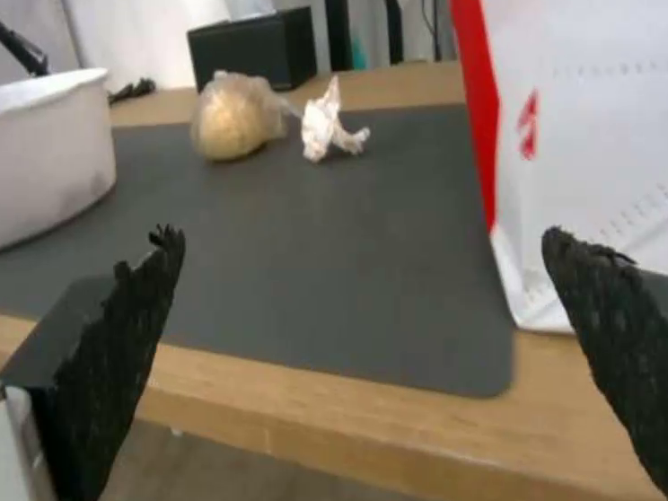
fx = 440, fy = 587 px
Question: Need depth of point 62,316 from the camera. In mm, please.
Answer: 83 mm

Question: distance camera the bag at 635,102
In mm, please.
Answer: 176 mm

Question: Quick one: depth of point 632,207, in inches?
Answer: 7.4 in

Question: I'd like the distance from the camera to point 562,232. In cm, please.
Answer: 11.9 cm

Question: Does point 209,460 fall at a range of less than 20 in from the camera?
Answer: nope

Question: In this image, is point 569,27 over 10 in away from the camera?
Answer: nope

